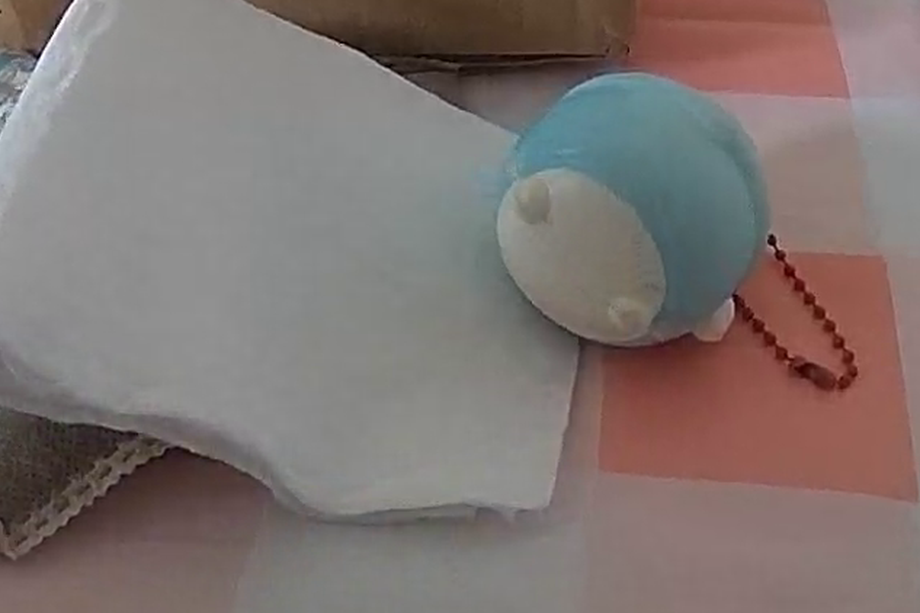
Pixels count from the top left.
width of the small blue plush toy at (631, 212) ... 4.4 centimetres.
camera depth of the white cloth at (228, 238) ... 17.3 centimetres.
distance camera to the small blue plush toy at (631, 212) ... 16.4 centimetres.
